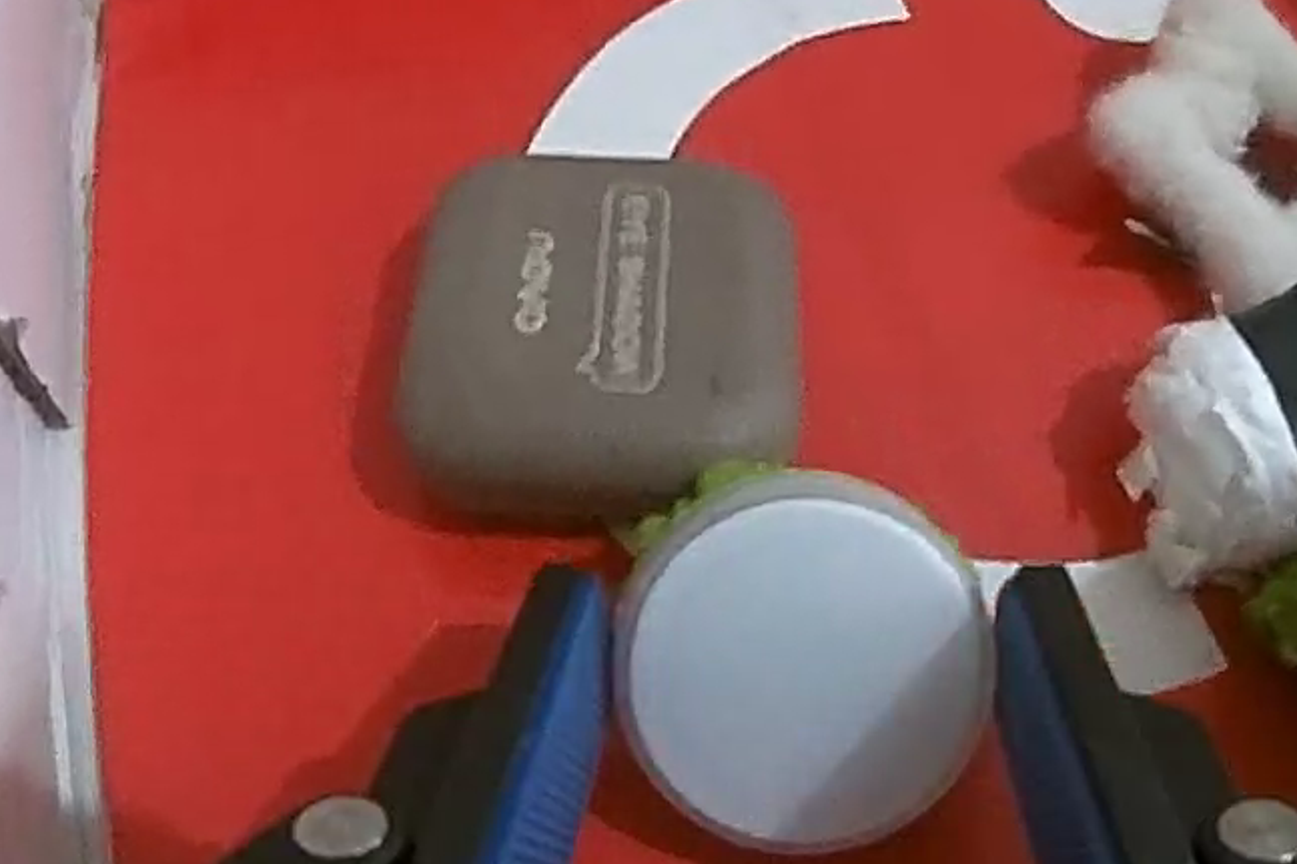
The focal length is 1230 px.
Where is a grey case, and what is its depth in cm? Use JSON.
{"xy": [602, 323], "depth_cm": 14.2}
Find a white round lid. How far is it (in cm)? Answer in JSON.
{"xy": [802, 640], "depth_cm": 11.5}
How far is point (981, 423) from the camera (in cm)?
16.2
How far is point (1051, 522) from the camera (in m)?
0.154
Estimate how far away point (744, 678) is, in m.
0.114
